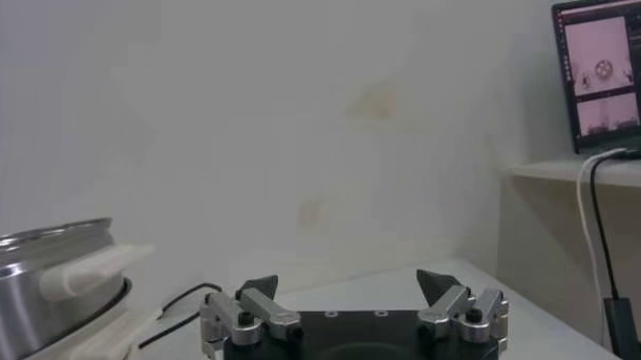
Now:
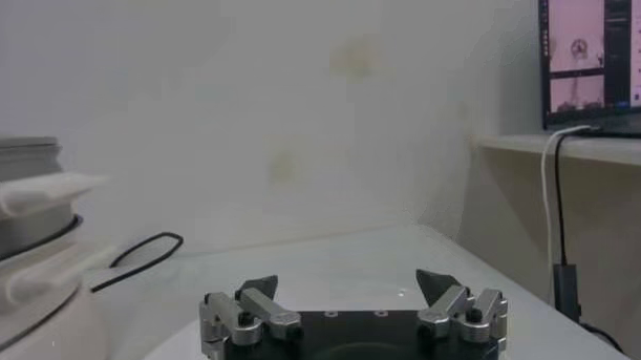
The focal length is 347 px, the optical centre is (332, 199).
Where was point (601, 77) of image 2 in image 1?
[632, 94]
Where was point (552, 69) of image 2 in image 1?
[577, 93]
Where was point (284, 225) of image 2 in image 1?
[318, 269]
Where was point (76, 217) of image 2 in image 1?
[125, 282]
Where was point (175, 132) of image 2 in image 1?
[211, 188]
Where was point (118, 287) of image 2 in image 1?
[163, 340]
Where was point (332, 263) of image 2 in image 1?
[367, 308]
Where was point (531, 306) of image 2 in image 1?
[582, 350]
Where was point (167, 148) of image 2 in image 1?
[204, 203]
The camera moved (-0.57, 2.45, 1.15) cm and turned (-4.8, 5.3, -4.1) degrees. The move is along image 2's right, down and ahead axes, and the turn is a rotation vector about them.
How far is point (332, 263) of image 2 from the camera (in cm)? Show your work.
Same point in image 1: (367, 308)
Lens distortion: small
Without the rotation = (367, 308) rotated by (4.8, -5.3, 4.1) degrees = (328, 277)
Shift in y = 277 - 263 = 14 px
Pixels from centre = 277 - 199 = 78 px
Depth = (focal length * move down - pixels from centre * move ahead) / shift = (347 * 2.45 - 78 * 1.15) / 14 = (850.15 - 89.7) / 14 = 760.45 / 14 = 54.3 cm
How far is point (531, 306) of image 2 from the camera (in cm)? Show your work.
Same point in image 1: (582, 350)
Lens distortion: small
Without the rotation = (582, 350) rotated by (4.8, -5.3, 4.1) degrees = (520, 324)
Shift in y = 324 - 306 = 18 px
Pixels from centre = 324 - 199 = 125 px
Depth = (focal length * move down - pixels from centre * move ahead) / shift = (347 * 2.45 - 125 * 1.15) / 18 = (850.15 - 143.75) / 18 = 706.4 / 18 = 39.2 cm
